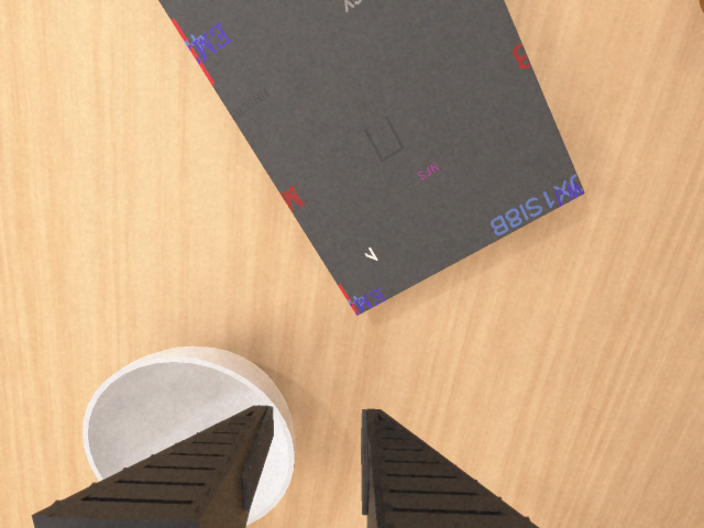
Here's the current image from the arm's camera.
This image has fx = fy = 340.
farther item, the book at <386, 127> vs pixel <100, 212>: pixel <100, 212>
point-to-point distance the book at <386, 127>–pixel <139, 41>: 13.9 cm
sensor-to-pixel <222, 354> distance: 18.7 cm
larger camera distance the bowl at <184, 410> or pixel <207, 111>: the bowl at <184, 410>
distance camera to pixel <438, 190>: 18.1 cm
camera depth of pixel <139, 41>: 18.0 cm
